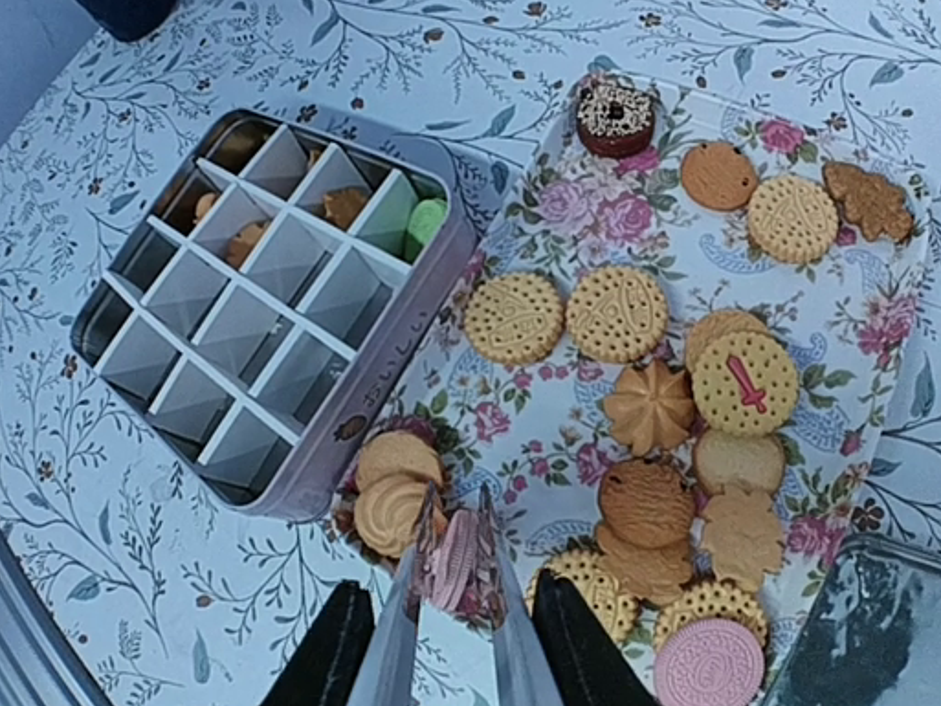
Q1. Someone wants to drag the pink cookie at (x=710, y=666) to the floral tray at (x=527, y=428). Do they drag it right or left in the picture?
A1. left

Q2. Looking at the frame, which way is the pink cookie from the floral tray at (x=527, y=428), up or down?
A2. down

